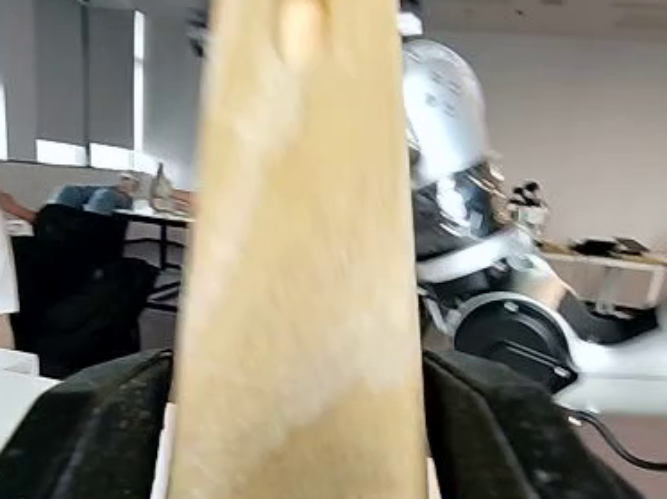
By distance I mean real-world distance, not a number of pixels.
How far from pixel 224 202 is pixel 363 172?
22 millimetres

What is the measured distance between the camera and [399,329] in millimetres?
79

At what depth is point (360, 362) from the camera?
77 millimetres

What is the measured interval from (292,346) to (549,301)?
0.285 metres

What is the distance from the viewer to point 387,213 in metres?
0.086

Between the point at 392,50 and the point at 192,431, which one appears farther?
the point at 392,50

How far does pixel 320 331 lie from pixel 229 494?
0.086 feet

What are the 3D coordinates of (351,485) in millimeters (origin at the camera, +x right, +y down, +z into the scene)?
(3, 32, 71)

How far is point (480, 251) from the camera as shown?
0.324 m

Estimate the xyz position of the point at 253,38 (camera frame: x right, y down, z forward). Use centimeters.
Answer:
(-1.3, -3.4, 9.3)

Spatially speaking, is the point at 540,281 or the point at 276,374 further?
the point at 540,281

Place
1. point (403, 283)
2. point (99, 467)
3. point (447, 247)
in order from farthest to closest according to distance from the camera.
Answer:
point (447, 247) > point (403, 283) > point (99, 467)

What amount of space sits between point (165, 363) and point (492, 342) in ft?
0.913

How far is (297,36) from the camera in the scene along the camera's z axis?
0.309 ft

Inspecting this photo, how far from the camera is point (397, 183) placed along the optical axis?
0.088 meters

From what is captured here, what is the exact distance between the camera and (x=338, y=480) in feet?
0.234

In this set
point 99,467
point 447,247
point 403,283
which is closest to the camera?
point 99,467

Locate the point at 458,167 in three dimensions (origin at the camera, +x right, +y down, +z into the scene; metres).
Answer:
(0.065, -0.042, 0.302)

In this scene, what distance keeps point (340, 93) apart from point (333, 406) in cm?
4.9

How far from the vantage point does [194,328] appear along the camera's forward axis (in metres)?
0.078

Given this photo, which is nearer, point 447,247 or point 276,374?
point 276,374

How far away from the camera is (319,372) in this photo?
0.076 meters
